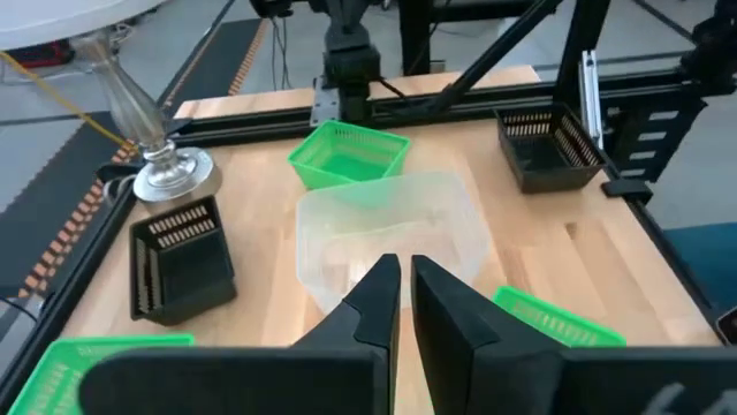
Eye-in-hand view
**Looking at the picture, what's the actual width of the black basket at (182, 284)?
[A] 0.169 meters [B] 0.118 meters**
[B] 0.118 meters

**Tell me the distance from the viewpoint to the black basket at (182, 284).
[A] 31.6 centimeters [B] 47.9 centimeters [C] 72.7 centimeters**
[B] 47.9 centimeters

